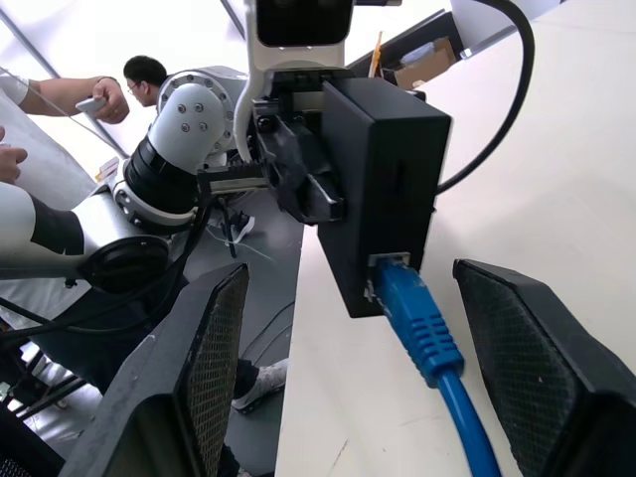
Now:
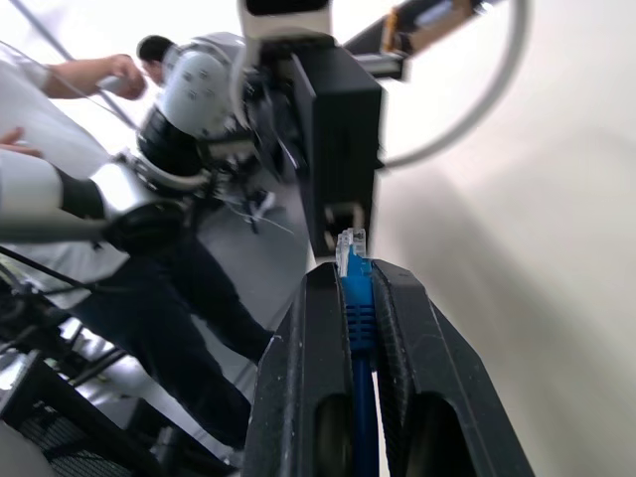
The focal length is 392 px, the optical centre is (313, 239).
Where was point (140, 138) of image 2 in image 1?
[127, 170]
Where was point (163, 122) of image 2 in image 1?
[152, 154]
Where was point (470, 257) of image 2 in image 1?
hidden
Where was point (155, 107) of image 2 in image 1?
[146, 139]
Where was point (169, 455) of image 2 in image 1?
out of view
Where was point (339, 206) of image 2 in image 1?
moved
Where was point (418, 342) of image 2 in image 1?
on the gripper
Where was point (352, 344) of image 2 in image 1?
on the gripper
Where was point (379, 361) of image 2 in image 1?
on the gripper
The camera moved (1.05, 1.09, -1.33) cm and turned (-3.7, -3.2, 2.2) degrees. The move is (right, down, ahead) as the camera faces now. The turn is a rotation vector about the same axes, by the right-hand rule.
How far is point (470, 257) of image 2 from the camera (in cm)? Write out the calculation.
Same point in image 1: hidden, so can't triangulate
Depth by eye: about 24.9 cm
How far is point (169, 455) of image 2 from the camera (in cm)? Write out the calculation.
Same point in image 1: out of view, so can't triangulate
Depth by eye: about 66.0 cm
